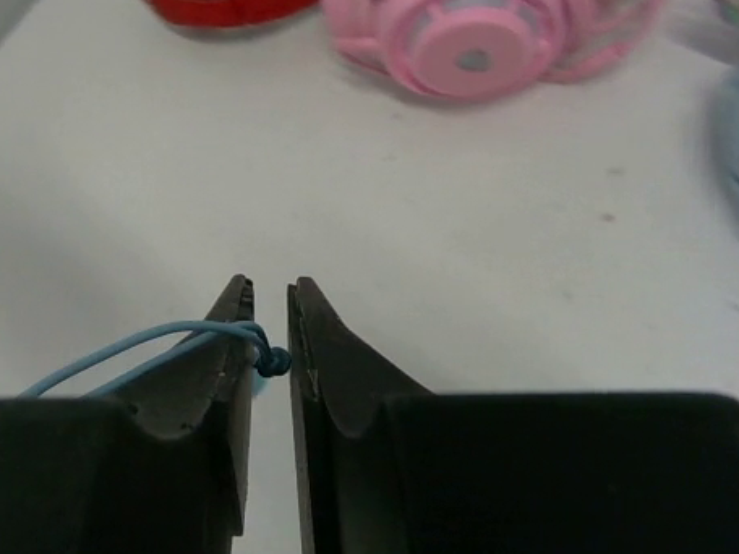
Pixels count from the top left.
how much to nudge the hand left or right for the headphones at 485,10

Right: 106 millimeters.

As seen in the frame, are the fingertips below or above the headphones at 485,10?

Below.

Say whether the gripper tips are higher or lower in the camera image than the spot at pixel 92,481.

Higher.

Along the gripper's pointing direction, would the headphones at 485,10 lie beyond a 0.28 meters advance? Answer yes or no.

No.

